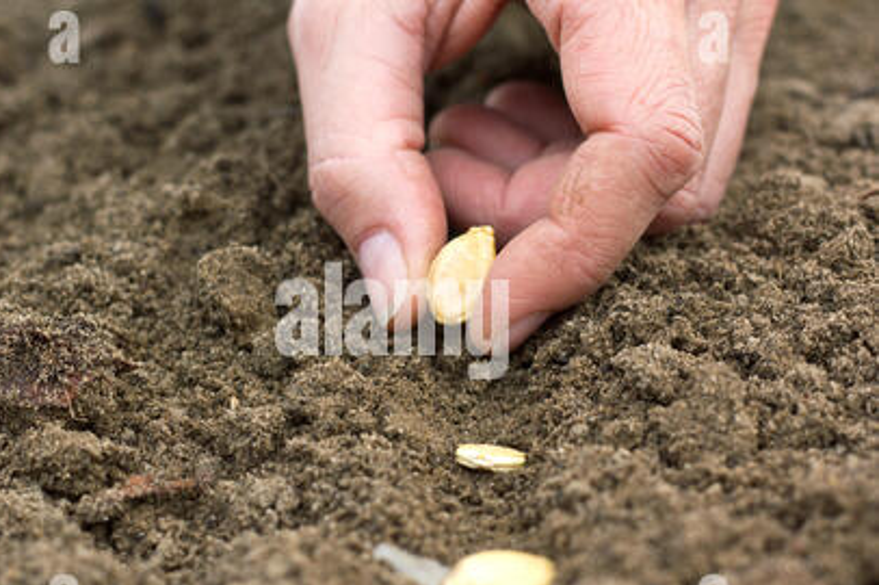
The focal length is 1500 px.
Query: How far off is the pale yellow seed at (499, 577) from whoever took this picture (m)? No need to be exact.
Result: Around 0.24 metres.
